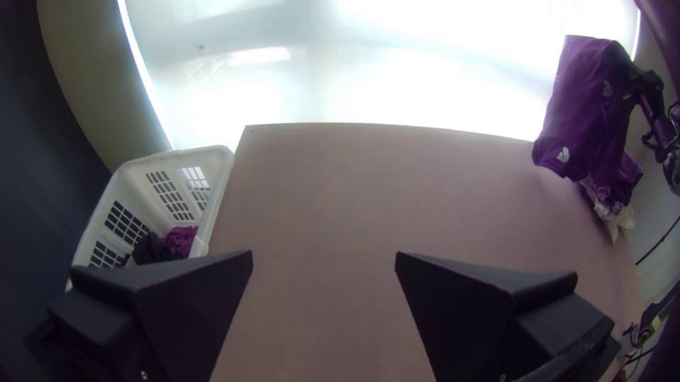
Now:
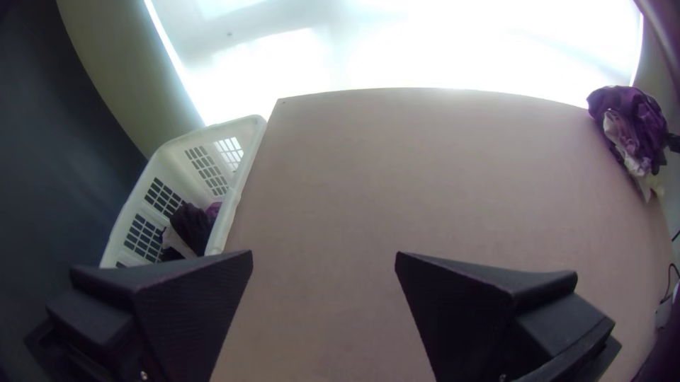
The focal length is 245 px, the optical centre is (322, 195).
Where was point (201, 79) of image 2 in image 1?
[167, 91]
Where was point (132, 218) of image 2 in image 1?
[92, 245]
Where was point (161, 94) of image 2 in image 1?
[124, 102]
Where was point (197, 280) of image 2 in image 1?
on the gripper
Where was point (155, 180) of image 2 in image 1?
[115, 204]
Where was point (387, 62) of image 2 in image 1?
[365, 92]
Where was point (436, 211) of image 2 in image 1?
hidden
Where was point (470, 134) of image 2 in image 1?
[447, 185]
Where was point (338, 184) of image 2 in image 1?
[312, 241]
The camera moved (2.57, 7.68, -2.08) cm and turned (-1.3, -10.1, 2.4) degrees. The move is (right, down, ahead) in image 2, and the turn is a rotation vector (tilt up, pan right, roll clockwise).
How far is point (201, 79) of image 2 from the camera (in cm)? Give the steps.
In image 1: (167, 91)
Lens distortion: too large to triangulate
Estimated depth ~ 70.9 cm
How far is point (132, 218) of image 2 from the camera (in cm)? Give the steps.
In image 1: (92, 245)
Lens distortion: too large to triangulate
Estimated depth ~ 51.2 cm
